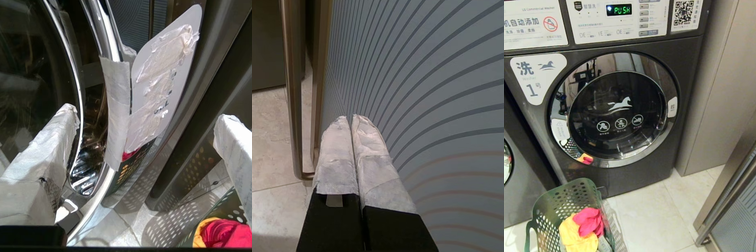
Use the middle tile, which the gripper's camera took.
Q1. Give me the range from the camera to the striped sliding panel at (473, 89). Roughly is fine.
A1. That's 19 cm.

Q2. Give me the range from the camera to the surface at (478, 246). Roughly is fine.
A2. That's 22 cm.

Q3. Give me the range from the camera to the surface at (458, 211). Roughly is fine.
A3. That's 23 cm.

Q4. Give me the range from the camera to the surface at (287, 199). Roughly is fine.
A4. That's 72 cm.

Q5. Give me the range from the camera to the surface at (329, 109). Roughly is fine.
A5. That's 47 cm.

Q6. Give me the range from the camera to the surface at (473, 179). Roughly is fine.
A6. That's 20 cm.

